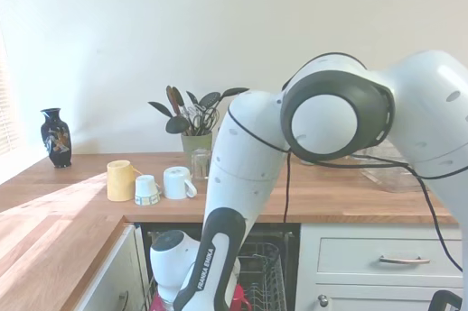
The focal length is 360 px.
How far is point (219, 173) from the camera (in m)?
0.607
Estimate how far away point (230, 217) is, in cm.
57.2
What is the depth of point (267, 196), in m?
0.588
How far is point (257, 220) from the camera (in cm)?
57.3
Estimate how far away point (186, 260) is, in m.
0.704
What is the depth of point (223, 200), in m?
0.588
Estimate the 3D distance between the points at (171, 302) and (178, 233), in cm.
14.8
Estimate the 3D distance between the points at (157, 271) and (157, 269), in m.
0.005
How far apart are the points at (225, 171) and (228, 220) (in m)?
0.080
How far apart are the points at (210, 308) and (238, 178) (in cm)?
23.3
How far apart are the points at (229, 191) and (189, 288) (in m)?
0.260
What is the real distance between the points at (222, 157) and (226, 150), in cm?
1.2
